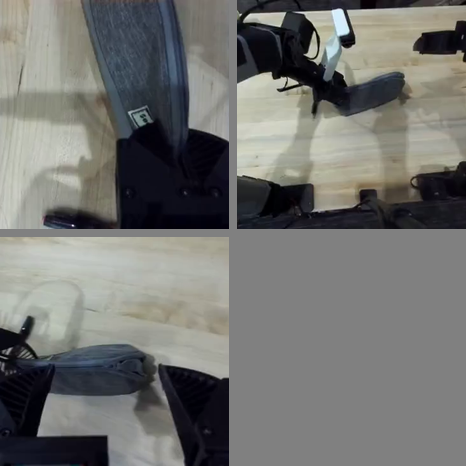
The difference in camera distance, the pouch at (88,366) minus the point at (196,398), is 8 inches.
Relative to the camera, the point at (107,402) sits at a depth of 16 inches.
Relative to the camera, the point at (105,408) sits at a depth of 16 inches.
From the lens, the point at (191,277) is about 16 inches away.
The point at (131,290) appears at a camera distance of 17 inches.
